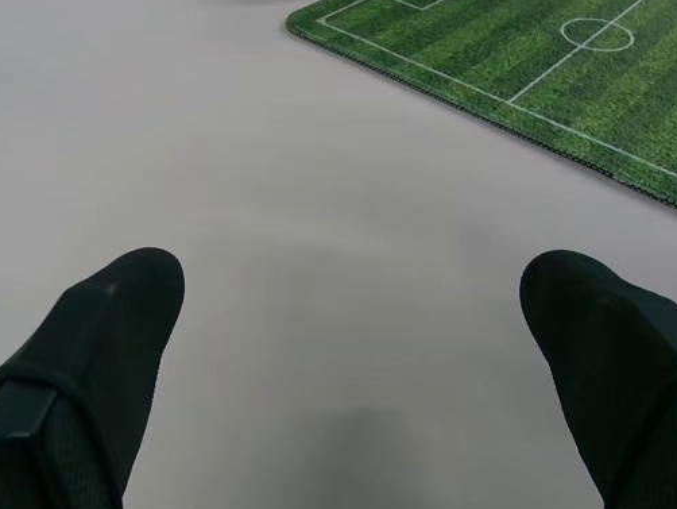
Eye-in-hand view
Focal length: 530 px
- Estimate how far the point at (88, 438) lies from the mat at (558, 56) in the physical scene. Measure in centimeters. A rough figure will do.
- ~24 centimeters
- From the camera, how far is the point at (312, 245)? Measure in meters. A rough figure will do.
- ~0.15 meters
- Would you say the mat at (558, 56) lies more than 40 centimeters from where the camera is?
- no
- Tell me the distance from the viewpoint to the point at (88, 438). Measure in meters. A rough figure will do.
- ~0.07 meters
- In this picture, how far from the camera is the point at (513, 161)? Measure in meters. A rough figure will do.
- ~0.18 meters
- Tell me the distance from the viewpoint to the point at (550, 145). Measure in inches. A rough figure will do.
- ~8 inches
